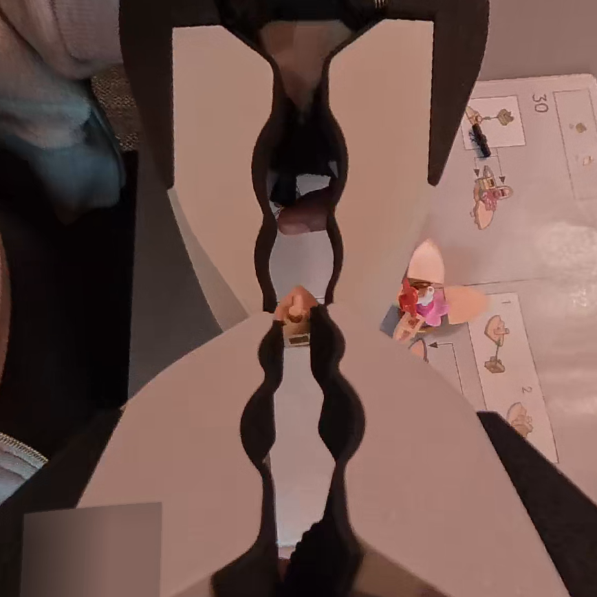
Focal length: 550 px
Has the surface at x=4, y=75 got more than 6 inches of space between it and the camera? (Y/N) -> Y
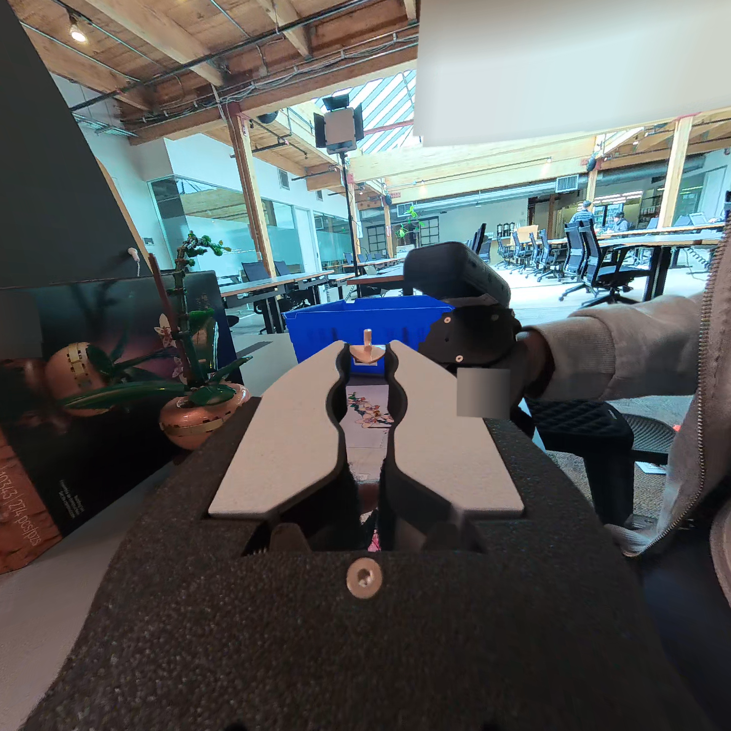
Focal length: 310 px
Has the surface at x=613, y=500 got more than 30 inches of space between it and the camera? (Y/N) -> N
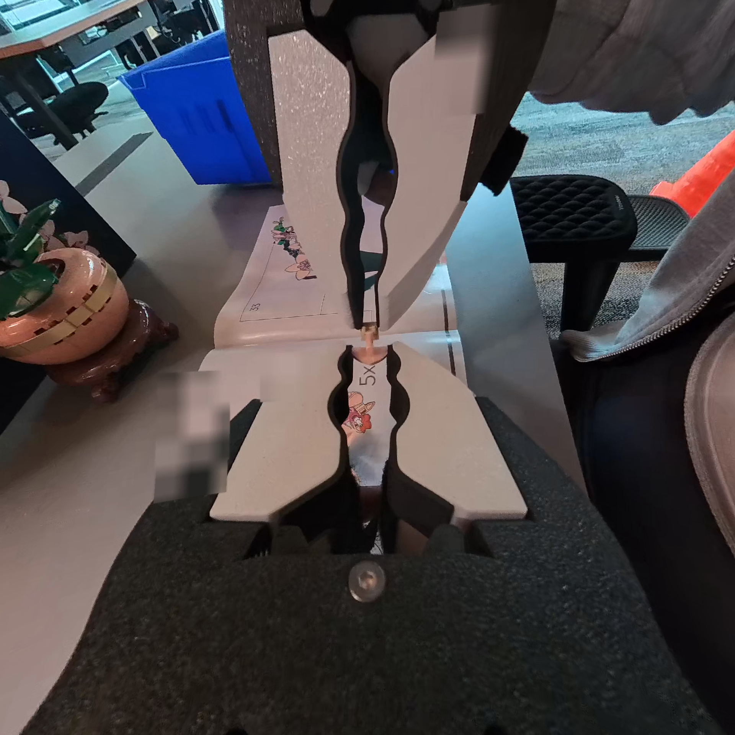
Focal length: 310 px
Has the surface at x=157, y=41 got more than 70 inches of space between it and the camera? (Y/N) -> Y
